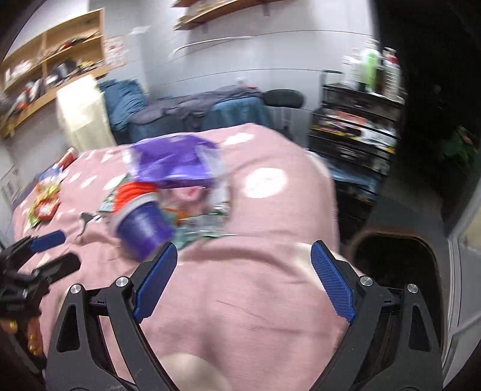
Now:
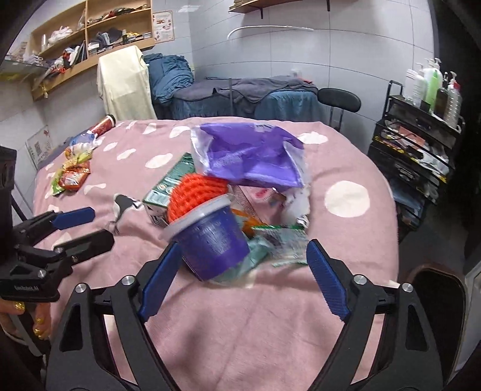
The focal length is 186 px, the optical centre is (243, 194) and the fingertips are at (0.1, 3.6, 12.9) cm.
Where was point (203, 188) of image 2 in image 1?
[133, 191]
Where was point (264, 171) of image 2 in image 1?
[181, 171]
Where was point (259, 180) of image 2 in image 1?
[177, 180]
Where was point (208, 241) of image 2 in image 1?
[137, 228]
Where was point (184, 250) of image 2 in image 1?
[124, 240]
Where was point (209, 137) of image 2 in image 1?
[139, 152]
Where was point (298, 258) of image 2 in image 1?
[205, 232]
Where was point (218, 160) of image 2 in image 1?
[146, 169]
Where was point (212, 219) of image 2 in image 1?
[139, 212]
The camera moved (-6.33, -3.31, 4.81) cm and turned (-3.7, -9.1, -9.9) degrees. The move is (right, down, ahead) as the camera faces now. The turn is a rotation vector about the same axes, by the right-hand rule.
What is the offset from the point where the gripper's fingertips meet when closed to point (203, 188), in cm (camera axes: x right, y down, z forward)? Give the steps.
Same point in image 1: (133, 191)
Lens distortion: too large to triangulate
Depth ≈ 17.3 cm
Right of the camera ≈ -3.9 cm
Down from the camera ≈ -0.6 cm
Offset = (right, down, depth) - fingertips = (-3.9, -0.6, 17.3) - (0.1, 3.6, 12.9) = (-4.0, -4.2, 4.4) cm
Between the fingers? no
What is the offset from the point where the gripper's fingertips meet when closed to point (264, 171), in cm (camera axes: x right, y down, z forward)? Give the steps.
Same point in image 1: (181, 171)
Lens distortion: too large to triangulate
Depth ≈ 20.7 cm
Right of the camera = (x - centre x) × depth / focal length = (264 - 243) × 20.7 / 186 = 2.3 cm
Down from the camera = (y - centre y) × depth / focal length = (171 - 194) × 20.7 / 186 = -2.6 cm
Offset = (right, down, depth) - fingertips = (2.3, -2.6, 20.7) - (0.1, 3.6, 12.9) = (2.2, -6.2, 7.8) cm
Between the fingers? no
